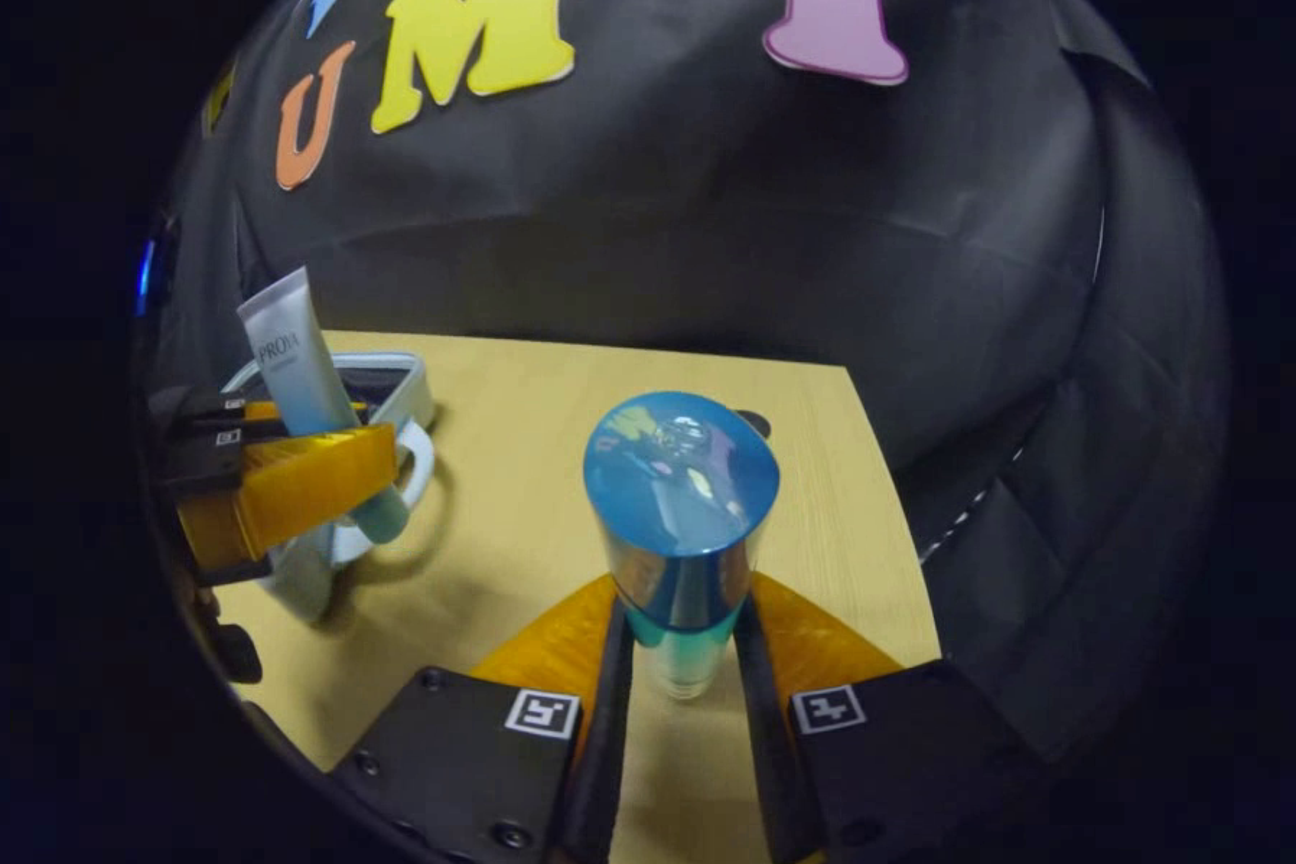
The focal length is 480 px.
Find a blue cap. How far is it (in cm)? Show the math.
Pixel: (683, 478)
Edge pixels: (584, 482), (754, 533)
Span in the image = sqrt((754 - 584)^2 + (533 - 482)^2) = 177 px
True span ≈ 3.0 cm
Depth = focal length * true span / span in the image = 480 * 3.0 / 177 = 8.1 cm
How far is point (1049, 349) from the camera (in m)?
0.576
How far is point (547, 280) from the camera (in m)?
0.585
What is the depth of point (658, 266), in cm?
55.5
